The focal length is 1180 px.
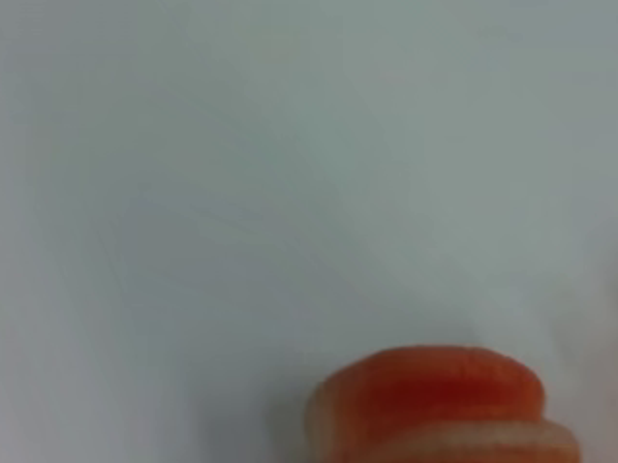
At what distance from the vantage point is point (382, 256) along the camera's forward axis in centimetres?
31.3

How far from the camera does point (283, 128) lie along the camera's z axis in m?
0.320

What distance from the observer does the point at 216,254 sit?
28.9 centimetres

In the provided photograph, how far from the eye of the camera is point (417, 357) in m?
0.250

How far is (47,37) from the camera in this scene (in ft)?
0.983

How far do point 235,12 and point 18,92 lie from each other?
0.075 m

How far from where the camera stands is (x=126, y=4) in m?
0.318

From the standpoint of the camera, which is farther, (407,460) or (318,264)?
(318,264)

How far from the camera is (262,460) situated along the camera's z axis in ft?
0.876

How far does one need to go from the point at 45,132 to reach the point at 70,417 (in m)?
0.073

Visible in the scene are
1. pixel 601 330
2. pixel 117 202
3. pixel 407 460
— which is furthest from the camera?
pixel 601 330

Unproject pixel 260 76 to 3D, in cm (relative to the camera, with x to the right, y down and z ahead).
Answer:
(-1.3, -4.3, 32.7)

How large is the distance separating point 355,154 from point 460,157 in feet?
0.116

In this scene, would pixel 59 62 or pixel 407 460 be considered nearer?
pixel 407 460

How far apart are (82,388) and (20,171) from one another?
5.6 cm

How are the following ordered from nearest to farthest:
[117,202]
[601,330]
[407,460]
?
[407,460] < [117,202] < [601,330]

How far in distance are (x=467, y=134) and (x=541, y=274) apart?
0.047m

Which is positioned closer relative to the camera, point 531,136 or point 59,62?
point 59,62

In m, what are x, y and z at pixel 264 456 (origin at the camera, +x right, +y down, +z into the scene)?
(-0.010, 0.050, 0.268)

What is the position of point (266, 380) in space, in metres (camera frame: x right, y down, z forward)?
(-0.010, 0.035, 0.278)

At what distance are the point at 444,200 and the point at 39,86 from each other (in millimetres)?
117

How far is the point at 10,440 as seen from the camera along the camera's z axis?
243mm

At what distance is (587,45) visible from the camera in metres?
0.400
